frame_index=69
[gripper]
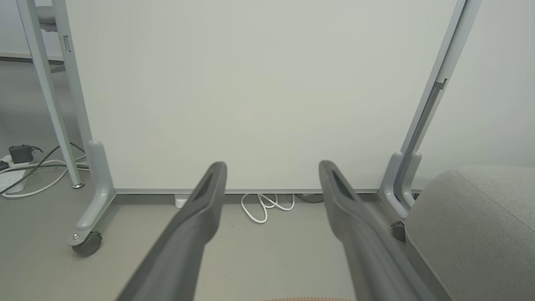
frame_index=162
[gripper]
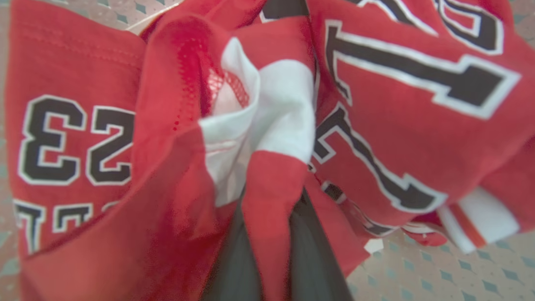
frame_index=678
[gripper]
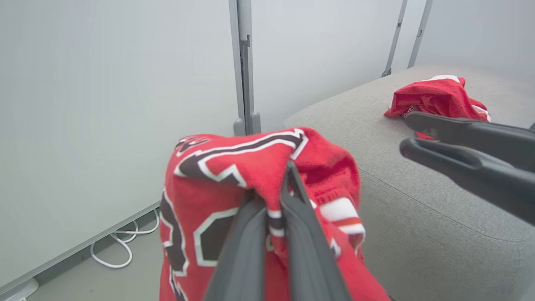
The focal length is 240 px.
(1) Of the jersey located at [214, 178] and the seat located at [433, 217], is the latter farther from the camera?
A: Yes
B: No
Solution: A
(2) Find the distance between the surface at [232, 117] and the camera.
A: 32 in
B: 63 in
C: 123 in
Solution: A
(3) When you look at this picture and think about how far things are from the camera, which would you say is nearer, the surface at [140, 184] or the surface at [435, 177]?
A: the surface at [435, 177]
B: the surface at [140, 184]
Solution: A
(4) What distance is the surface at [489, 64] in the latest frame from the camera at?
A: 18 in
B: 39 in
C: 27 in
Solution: B
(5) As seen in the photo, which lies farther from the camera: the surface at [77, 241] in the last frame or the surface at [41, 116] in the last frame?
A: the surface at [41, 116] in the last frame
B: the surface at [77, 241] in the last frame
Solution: B
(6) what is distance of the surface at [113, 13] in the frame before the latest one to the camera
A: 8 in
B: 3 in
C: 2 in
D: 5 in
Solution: D
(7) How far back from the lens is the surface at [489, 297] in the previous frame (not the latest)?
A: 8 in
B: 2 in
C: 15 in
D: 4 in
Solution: D
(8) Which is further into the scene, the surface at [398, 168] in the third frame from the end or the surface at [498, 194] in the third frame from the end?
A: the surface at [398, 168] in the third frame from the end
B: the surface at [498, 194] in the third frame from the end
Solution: A
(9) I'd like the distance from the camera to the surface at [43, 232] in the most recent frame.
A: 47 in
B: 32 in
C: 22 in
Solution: C
